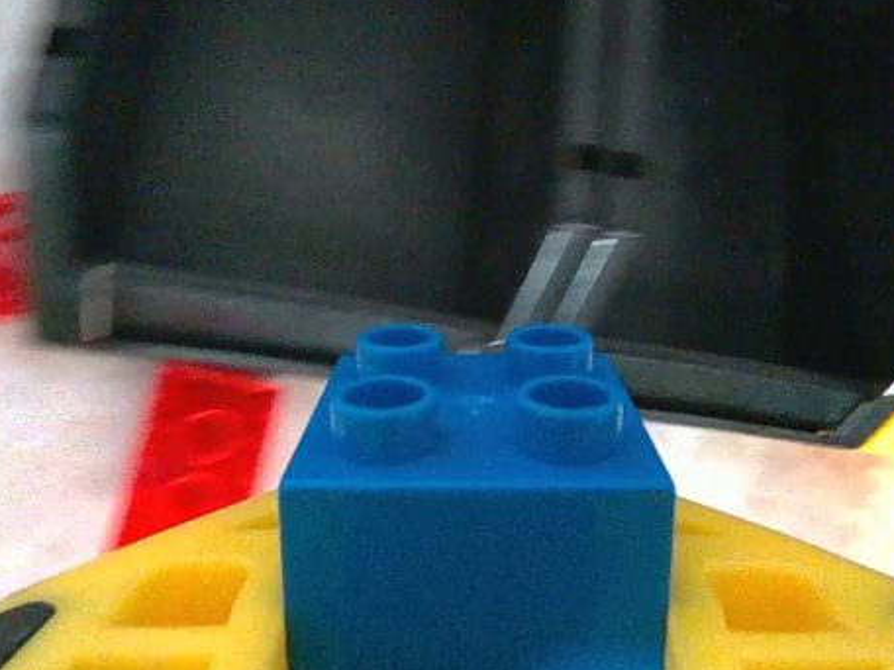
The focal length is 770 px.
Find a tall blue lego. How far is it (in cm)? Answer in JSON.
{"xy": [479, 498], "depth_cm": 5.8}
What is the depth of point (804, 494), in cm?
26.9
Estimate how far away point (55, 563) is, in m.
0.198
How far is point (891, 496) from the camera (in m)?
0.280
